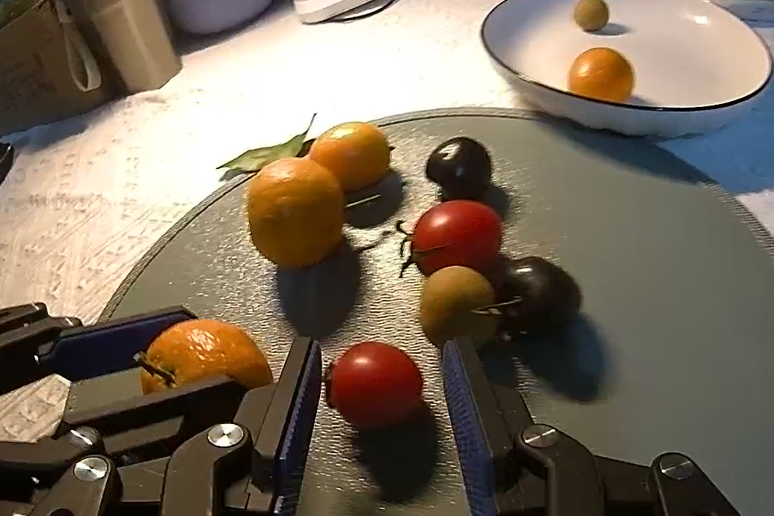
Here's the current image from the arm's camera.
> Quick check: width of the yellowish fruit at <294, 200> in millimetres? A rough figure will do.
37 mm
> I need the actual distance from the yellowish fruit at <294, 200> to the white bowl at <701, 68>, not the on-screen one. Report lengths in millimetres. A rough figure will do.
246 mm
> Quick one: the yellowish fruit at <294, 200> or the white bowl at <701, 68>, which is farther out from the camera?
the white bowl
